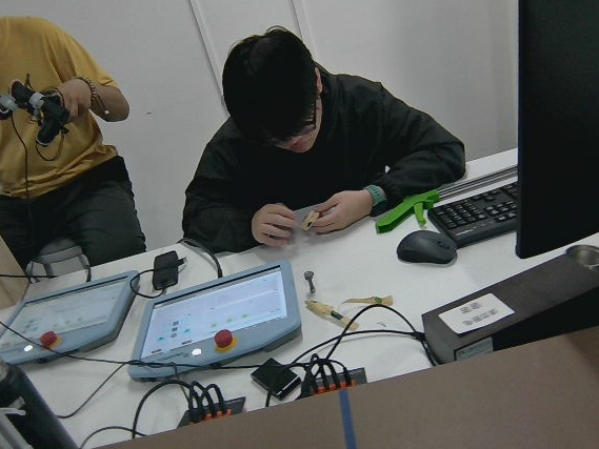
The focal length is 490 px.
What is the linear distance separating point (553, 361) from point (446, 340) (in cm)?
13.3

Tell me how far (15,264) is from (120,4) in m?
1.33

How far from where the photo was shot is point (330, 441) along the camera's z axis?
0.49 metres

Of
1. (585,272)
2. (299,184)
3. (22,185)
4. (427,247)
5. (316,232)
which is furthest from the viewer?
(22,185)

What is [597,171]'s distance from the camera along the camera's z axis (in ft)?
1.85

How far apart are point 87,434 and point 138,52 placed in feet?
5.91

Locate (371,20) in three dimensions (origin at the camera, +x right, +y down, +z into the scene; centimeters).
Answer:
(31.5, -90.0, 216.3)

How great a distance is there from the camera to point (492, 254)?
0.84 meters

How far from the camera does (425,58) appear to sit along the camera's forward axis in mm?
2261

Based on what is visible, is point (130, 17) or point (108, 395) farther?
point (130, 17)

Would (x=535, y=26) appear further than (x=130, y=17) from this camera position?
No

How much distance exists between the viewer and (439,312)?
0.66 meters

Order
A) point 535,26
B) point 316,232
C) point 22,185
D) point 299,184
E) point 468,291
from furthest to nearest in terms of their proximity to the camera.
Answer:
point 22,185
point 299,184
point 316,232
point 468,291
point 535,26

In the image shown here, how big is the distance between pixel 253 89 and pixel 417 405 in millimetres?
675

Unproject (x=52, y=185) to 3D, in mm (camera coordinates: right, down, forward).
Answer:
(-743, -117, 1443)

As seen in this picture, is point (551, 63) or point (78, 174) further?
point (78, 174)

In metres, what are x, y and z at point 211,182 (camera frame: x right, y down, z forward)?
(-0.215, -0.103, 1.181)

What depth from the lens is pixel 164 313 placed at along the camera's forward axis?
2.967 feet

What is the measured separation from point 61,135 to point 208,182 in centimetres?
56.9

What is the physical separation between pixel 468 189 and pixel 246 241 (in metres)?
0.49

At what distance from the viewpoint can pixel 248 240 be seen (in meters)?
1.08

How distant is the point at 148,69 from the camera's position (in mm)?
2155

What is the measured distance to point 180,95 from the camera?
2216mm
